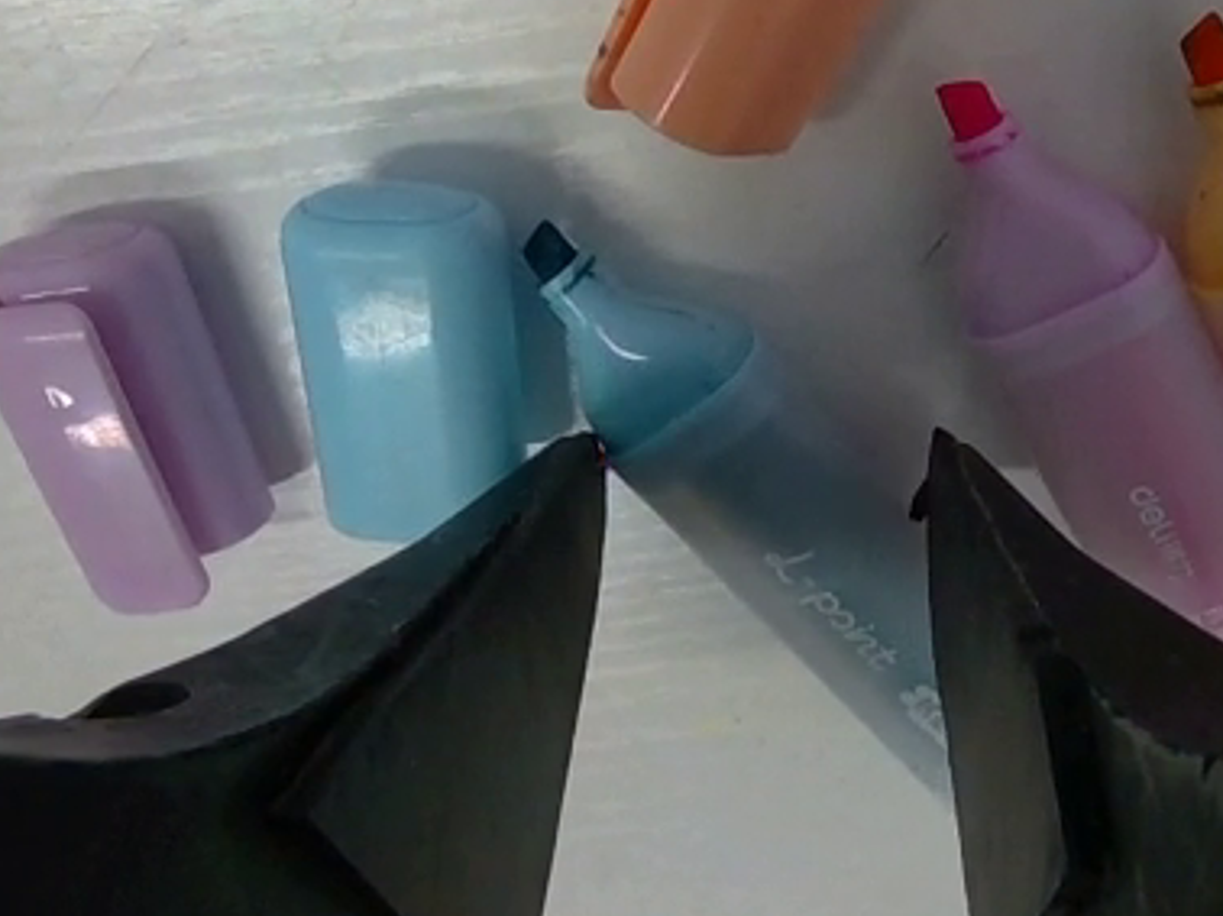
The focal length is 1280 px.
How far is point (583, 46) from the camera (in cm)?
13.5
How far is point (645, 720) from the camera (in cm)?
17.5
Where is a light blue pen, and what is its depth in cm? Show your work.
Pixel: (749, 477)
Edges: (699, 555), (828, 428)
Span in the image = √((828 − 699)² + (555 − 428)²) = 181 px
Real span ≈ 2.1 cm
Depth = focal length × real span / span in the image = 1280 × 2.1 / 181 = 14.9 cm
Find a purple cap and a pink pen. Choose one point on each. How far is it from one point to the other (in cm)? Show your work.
Purple cap: pixel (85, 335), depth ≈ 13.6 cm
Pink pen: pixel (1079, 302), depth ≈ 13.2 cm
Gap in the image plane ≈ 10.6 cm
Depth gap = 13.6 − 13.2 = 0.4 cm
Straight-line distance = √(gap in the image plane² + depth gap²) = √(10.6² + 0.4²) = 10.6 cm
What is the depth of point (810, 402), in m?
0.151
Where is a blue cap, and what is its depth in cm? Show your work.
Pixel: (396, 267)
Edges: (305, 374), (516, 339)
Span in the image = √((516 − 305)² + (374 − 339)²) = 214 px
Real span ≈ 2.3 cm
Depth = focal length × real span / span in the image = 1280 × 2.3 / 214 = 13.8 cm
